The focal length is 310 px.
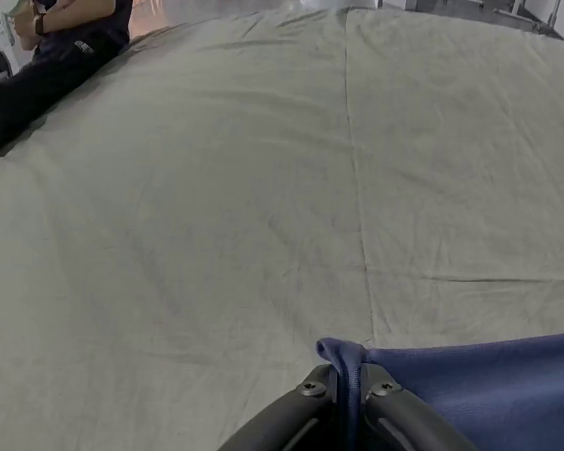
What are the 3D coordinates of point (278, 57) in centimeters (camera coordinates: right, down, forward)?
(-1.7, -28.0, 48.6)

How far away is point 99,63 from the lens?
669 mm

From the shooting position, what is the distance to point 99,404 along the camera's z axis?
18.4 cm

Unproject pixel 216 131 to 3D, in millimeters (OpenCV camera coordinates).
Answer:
(-81, -110, 363)

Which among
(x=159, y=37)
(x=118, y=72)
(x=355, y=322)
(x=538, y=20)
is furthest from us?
(x=538, y=20)

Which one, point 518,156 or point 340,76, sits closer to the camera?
point 518,156

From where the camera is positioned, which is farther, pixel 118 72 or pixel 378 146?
pixel 118 72

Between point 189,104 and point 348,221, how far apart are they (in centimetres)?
30.5

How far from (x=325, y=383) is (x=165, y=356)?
0.501ft

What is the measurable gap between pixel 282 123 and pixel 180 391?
289 mm

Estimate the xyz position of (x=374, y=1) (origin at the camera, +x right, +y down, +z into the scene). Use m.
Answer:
(0.807, -2.241, 2.533)

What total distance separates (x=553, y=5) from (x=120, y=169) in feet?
12.675

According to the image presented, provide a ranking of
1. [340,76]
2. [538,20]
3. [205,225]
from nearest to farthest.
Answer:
1. [205,225]
2. [340,76]
3. [538,20]

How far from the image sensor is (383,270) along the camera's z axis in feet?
0.720

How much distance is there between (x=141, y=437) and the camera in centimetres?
16.8

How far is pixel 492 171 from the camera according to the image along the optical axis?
0.267m

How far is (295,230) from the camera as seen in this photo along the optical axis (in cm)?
25.4

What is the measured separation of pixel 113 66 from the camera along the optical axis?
2.117 ft

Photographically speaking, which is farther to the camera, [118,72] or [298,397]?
[118,72]

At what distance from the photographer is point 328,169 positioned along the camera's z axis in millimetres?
294

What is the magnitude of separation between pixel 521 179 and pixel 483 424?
9.89 inches

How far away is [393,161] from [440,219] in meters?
0.080

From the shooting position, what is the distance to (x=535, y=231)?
0.216 metres
